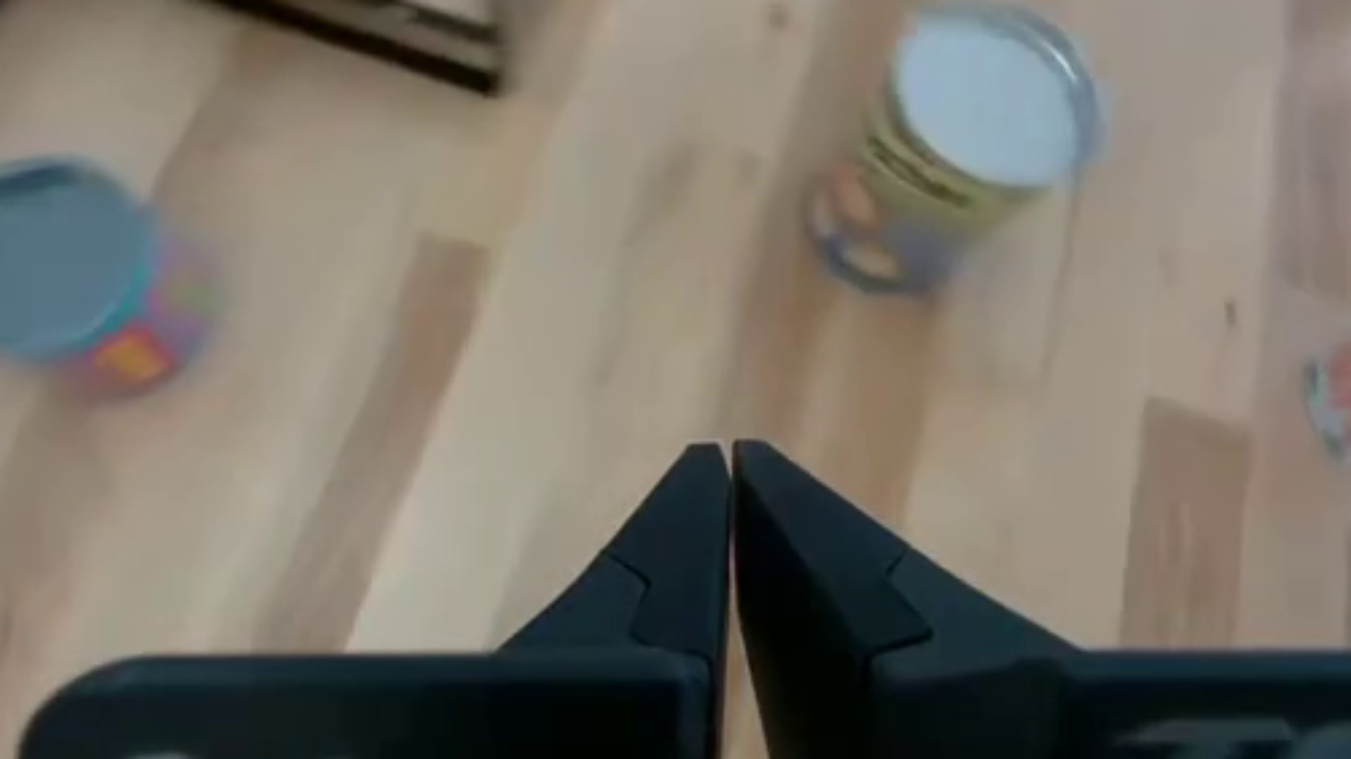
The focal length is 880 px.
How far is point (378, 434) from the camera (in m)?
0.310
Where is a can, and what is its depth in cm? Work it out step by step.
Position in the image: (60, 281)
Edge pixels: (35, 361), (106, 173)
Size in the image = √((106 − 35)² + (361 − 173)²) = 201 px
Real size ≈ 6.1 cm
Distance from the camera = focal length × real size / size in the image = 880 × 6.1 / 201 = 26.7 cm
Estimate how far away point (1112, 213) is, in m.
0.380
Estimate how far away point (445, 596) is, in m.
0.296
